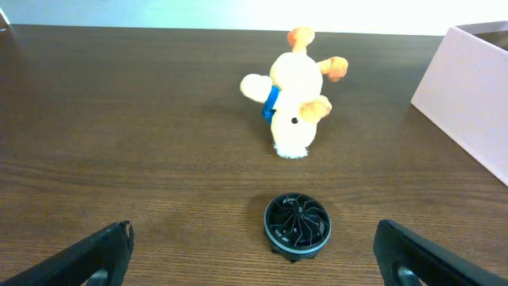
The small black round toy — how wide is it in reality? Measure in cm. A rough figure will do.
5
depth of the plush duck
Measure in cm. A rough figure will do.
27
